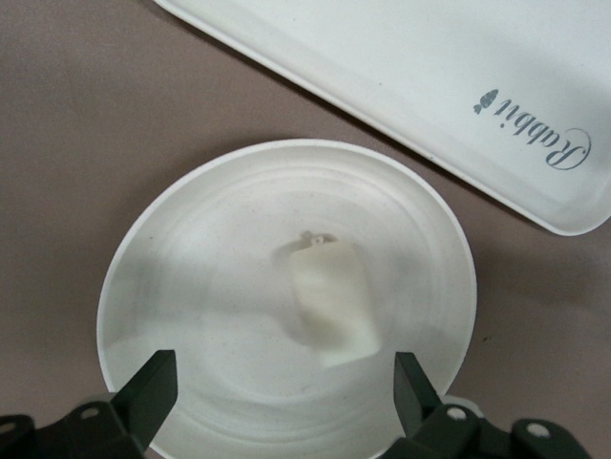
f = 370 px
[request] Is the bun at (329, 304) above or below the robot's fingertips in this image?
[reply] Above
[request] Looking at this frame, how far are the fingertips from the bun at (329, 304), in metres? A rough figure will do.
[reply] 0.05 metres
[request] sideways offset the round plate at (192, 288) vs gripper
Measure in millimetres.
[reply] Left by 49 millimetres
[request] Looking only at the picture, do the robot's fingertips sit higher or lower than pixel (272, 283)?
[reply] Lower
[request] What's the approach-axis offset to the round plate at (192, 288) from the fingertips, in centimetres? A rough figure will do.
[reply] 3 centimetres
